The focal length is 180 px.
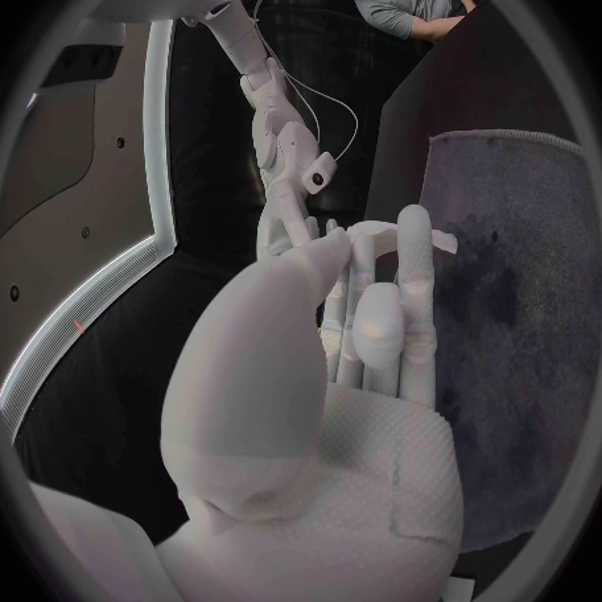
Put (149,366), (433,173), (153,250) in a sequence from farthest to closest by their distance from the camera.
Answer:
(153,250)
(149,366)
(433,173)

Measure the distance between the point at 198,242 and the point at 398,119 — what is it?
4.644ft

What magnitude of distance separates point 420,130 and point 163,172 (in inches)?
61.09

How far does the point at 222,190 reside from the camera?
3.567 feet

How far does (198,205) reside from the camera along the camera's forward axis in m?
1.135

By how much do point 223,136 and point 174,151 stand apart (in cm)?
44.2

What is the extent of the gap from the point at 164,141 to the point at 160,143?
0.104 feet

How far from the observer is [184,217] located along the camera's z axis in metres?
1.177

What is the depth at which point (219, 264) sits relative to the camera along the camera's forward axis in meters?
1.242

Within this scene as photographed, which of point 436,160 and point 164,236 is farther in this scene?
point 164,236

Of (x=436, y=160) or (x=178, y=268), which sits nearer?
(x=436, y=160)

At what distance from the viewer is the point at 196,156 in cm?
98.4

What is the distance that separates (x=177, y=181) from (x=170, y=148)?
0.228m

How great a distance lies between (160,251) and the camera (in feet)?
3.713

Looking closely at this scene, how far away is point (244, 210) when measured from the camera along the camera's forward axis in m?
1.145

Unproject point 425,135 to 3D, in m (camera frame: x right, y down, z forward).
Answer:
(0.195, -0.205, 0.191)

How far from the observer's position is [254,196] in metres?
1.101

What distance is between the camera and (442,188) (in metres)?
0.160

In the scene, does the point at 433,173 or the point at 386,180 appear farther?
the point at 386,180

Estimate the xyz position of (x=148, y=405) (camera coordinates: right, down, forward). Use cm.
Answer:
(-71.4, 40.0, 60.6)

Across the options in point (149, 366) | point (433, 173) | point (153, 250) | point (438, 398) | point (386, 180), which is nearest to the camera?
point (438, 398)

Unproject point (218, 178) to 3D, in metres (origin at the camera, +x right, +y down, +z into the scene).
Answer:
(-0.571, -0.675, 1.053)

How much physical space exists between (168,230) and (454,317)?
1623mm
